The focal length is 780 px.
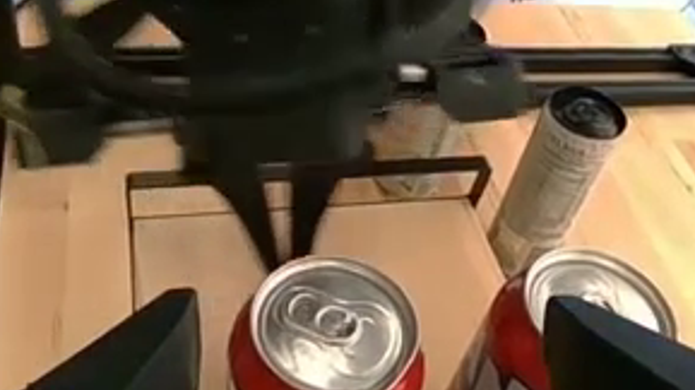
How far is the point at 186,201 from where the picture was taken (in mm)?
421

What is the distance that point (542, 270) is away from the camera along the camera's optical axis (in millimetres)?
281

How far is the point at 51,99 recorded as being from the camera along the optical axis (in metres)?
0.269

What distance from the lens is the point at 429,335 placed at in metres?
0.401

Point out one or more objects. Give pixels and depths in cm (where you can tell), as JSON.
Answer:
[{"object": "tall silver can", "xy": [559, 176], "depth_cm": 55.0}, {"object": "red can", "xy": [325, 386], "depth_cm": 23.4}, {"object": "pale-wood shelf", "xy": [191, 275]}]

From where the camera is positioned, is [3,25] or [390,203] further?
[3,25]

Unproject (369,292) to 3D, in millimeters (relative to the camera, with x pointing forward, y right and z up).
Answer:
(260, 7, -32)

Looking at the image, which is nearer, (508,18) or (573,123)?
(573,123)

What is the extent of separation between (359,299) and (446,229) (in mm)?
204

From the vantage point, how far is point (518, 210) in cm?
59.4

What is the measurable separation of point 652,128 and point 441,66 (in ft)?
1.952

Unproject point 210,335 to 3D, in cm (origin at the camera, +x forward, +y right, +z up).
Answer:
(37.8, -6.7, -6.8)

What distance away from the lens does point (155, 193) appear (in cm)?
41.2

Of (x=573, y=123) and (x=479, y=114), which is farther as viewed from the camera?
(x=573, y=123)

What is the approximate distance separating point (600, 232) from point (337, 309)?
1.599 feet

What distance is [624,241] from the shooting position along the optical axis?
68.5 cm

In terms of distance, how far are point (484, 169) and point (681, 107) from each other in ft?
1.564

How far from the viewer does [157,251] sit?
1.340 ft
